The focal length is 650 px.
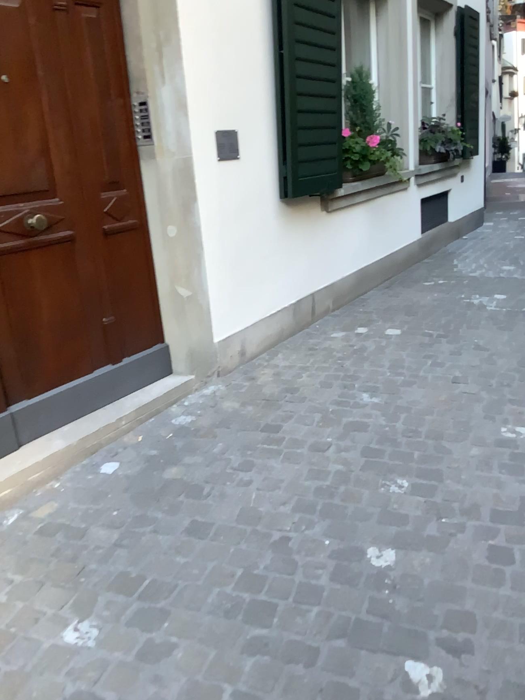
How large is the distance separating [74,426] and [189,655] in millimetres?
1384

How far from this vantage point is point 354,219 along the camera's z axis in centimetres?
488

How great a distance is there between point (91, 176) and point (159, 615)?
1909 millimetres

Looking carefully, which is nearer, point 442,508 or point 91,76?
point 442,508

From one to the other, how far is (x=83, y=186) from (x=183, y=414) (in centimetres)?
113

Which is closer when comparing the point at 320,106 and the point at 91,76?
the point at 91,76

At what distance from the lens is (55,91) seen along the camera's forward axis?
2638 millimetres

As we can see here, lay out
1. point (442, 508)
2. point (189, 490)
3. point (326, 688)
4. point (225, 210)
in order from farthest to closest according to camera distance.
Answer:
point (225, 210) > point (189, 490) > point (442, 508) > point (326, 688)

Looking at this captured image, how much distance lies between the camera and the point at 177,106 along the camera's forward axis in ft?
10.0

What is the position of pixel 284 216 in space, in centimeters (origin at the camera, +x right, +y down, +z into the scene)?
(13, -83, 401)

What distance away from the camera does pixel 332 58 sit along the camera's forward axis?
13.4 feet

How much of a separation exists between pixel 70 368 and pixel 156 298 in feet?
1.94

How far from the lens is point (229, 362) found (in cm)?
361

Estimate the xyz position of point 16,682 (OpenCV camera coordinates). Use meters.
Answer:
(-0.61, 0.83, 1.62)

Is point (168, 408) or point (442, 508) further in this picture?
point (168, 408)

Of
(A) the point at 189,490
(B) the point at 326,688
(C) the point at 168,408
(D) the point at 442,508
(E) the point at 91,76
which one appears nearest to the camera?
(B) the point at 326,688

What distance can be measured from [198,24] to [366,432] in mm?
2095

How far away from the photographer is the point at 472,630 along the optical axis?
1.70 m

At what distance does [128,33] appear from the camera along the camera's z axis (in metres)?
2.89

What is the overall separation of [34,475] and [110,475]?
0.95 feet

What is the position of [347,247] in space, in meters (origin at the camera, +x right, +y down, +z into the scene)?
(0.64, -0.77, 4.82)

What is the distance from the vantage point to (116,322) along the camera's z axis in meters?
3.10

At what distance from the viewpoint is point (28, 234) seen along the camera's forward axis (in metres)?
2.59
